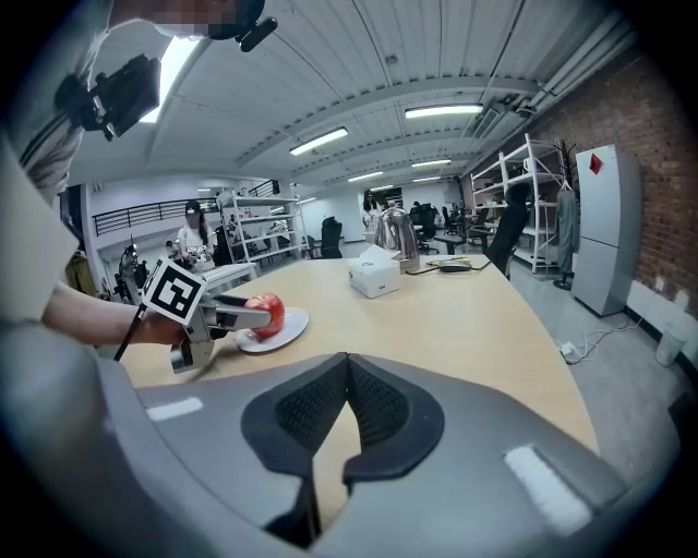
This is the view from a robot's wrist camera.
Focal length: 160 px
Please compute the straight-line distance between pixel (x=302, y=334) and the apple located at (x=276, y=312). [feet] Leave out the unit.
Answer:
0.2
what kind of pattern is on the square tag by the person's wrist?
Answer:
it's a blocky black and white pattern, like a fiducial marker.
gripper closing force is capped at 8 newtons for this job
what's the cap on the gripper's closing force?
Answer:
8 newtons
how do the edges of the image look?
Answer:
dark and curved, like a fisheye lens
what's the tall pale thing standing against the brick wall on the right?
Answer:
it looks like a fridge with a red diamond decoration on its door.
